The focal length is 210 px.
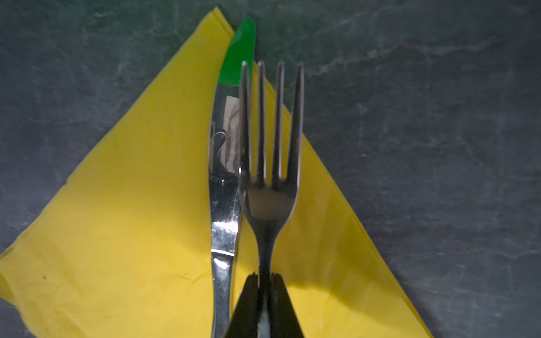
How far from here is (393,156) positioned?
0.08 meters

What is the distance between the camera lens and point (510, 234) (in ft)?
0.27

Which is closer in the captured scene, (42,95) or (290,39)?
(290,39)

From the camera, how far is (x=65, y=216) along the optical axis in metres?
0.11

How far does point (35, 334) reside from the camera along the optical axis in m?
0.15

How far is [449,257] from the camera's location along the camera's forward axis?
89 mm

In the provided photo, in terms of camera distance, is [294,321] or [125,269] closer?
[294,321]

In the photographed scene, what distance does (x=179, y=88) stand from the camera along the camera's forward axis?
3.32 inches

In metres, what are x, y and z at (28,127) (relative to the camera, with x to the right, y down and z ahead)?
(-0.123, -0.020, 0.103)

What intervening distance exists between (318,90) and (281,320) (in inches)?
2.94

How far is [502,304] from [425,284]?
3.1 centimetres

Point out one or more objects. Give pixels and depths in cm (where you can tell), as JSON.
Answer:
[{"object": "fork", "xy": [268, 201]}, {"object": "knife", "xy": [224, 213], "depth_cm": 9.5}, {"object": "napkin", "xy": [106, 246], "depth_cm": 11.4}]

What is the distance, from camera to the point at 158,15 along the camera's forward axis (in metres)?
0.08

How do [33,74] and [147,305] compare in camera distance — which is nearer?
[33,74]

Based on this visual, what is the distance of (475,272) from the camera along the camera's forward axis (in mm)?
90

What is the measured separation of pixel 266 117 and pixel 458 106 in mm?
66

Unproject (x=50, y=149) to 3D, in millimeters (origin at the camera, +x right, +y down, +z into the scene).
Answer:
(-114, -9, 104)

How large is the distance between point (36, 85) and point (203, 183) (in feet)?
0.30
